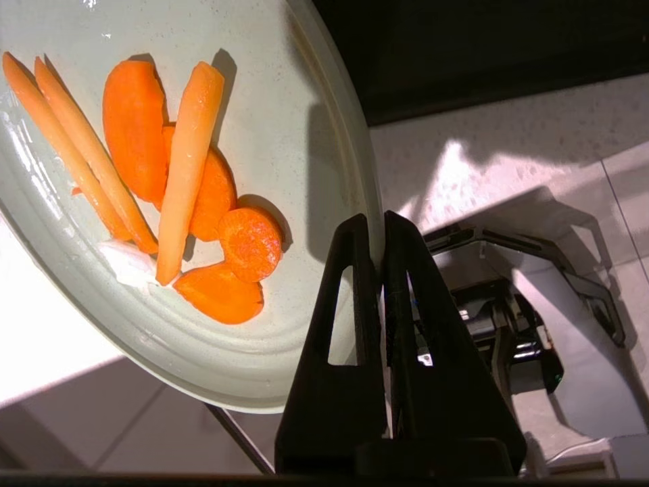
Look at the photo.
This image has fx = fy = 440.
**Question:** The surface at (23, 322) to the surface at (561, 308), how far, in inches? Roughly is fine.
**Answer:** 35 in.

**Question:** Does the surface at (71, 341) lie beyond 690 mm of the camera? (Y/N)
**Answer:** N.

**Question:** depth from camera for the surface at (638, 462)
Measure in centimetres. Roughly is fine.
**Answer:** 123 cm.

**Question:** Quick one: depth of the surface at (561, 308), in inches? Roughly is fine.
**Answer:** 34 in.

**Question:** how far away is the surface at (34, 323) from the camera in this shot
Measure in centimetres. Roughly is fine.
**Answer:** 39 cm.

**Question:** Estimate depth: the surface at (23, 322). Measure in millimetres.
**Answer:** 400 mm.

